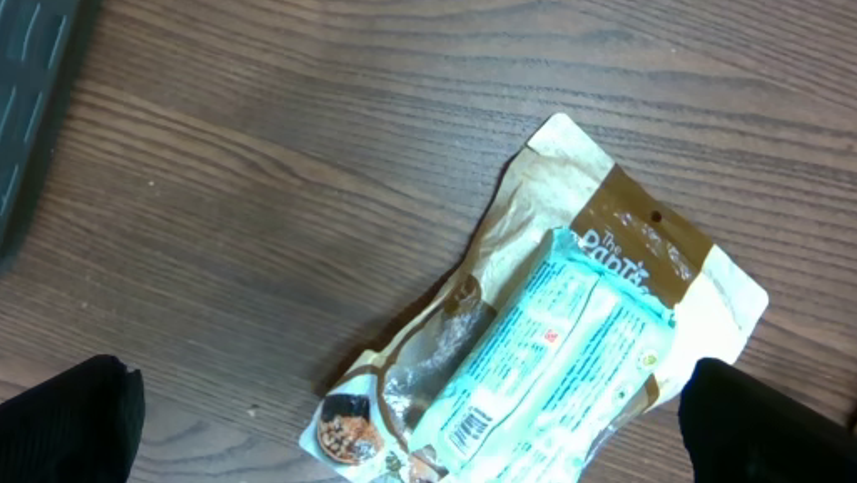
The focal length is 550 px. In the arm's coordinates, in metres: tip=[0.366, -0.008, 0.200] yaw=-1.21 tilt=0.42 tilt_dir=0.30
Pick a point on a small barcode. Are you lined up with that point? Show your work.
Small barcode: pixel (470, 430)
Going straight down, the gripper lands at: (380, 243)
Error right in the picture: about 0.043 m
Error up in the picture: about -0.081 m
Picture right, in the arm's axes = (cos(yaw), sin(yaw)) = (cos(-1.21), sin(-1.21)) = (0.353, -0.936)
Picture up, in the arm's axes = (-sin(yaw), cos(yaw)) = (0.936, 0.353)
Move = error right * picture right + error up * picture up = 0.043 * (0.353, -0.936) + (-0.081) * (0.936, 0.353) = (-0.061, -0.069) m
Target = tip + move = (0.366, -0.008) + (-0.061, -0.069) = (0.305, -0.077) m
Length of the move = sqrt((-0.061)^2 + (-0.069)^2) = 0.092 m
Lined up (within 0.02 m)? 0.092 >= 0.02, so no
